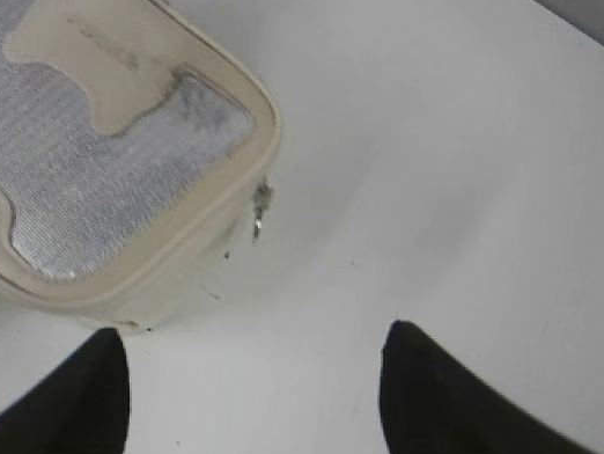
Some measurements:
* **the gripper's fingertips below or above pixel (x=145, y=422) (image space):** above
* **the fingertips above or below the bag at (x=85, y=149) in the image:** below
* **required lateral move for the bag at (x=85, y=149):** left
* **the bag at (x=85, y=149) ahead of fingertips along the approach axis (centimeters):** 13
